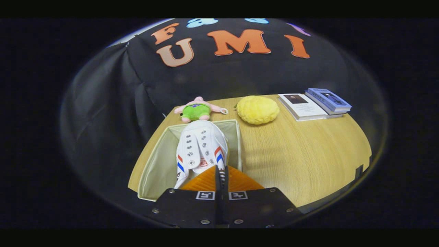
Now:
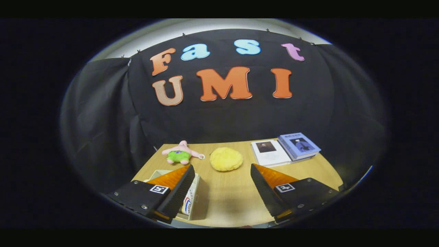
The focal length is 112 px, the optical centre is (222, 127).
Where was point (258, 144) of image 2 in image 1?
[286, 96]
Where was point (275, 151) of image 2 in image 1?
[307, 103]
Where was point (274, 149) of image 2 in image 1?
[305, 101]
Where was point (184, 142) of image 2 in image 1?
[200, 97]
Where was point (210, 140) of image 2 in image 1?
[228, 97]
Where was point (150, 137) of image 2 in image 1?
[158, 104]
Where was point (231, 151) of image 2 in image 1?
[263, 98]
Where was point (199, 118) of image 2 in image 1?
[214, 72]
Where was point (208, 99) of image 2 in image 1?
[223, 53]
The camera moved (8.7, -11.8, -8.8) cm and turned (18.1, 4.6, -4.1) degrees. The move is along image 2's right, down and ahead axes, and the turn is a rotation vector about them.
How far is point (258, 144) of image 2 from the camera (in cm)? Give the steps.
In image 1: (286, 96)
Lens distortion: too large to triangulate
Depth by eye ≈ 69.1 cm
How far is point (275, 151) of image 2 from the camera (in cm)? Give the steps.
In image 1: (307, 103)
Lens distortion: too large to triangulate
Depth by eye ≈ 59.3 cm
